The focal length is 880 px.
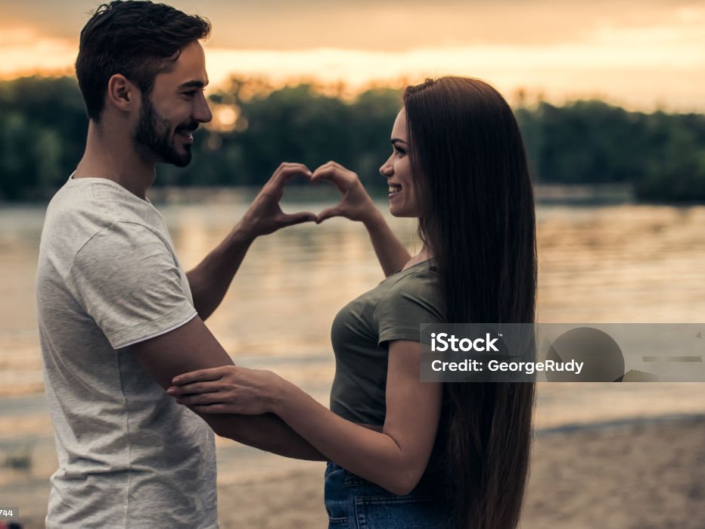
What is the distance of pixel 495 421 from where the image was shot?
2328 millimetres

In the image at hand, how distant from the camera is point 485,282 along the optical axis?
2.30 metres

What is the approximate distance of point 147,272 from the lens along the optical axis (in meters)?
2.14

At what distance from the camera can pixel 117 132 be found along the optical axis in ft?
7.99

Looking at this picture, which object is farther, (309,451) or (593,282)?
(593,282)

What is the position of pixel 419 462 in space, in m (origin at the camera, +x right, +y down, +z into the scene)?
(0.17, 0.50, 2.21)

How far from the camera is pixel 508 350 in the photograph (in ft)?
7.81

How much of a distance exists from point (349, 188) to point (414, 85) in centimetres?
76

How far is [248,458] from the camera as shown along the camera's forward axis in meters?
8.76

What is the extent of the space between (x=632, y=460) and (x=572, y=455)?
21.8 inches

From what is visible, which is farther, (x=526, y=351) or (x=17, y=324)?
(x=17, y=324)

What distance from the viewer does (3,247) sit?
4287cm

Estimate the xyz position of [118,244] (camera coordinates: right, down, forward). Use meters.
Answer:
(-0.57, -0.05, 2.15)

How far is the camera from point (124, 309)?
7.03ft

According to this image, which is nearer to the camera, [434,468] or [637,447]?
[434,468]

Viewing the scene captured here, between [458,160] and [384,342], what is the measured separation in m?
0.52

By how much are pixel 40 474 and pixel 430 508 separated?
22.6 feet

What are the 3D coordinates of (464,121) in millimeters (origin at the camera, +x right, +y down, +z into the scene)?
(293, -372, 2302)

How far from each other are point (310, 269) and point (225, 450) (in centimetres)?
2361

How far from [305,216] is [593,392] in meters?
9.39

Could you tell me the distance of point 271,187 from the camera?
10.6 feet

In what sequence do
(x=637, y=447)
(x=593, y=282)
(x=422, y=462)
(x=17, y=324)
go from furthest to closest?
(x=593, y=282) → (x=17, y=324) → (x=637, y=447) → (x=422, y=462)

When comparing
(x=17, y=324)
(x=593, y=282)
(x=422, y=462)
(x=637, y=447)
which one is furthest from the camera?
(x=593, y=282)
